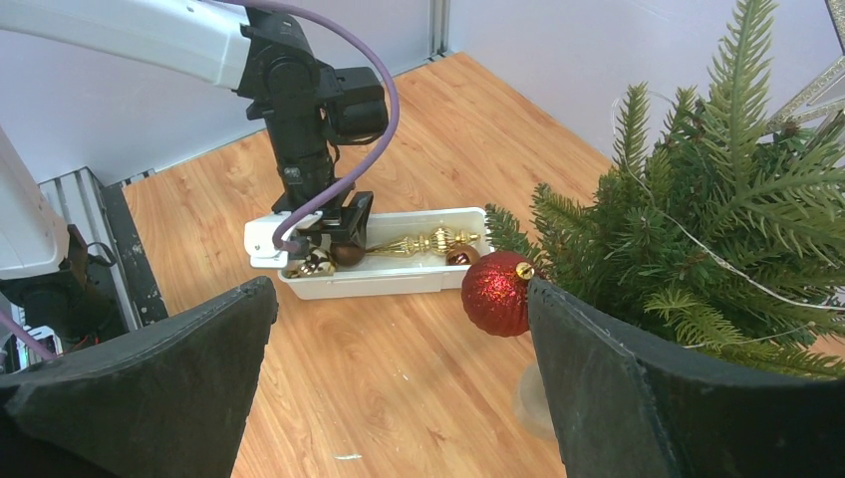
Prompt: do the fingertips undershoot the shiny gold ball seen at x=461, y=256 when the gripper goes 6.8 in forward?
A) Yes
B) No
Response: A) Yes

Prompt: Should the robot move its gripper left or right to line up with the shiny gold ball seen at x=461, y=256?
A) left
B) right
Response: B) right

Prompt: Tell me if the gripper is on the right or left side of the red glitter bauble seen at x=494, y=288 as shown in the photo.
A) right
B) left
Response: B) left

Prompt: is the shiny gold ball seen at x=461, y=256 closer to the camera than the red glitter bauble seen at x=494, y=288 or farther? pick one please
A) closer
B) farther
Response: B) farther

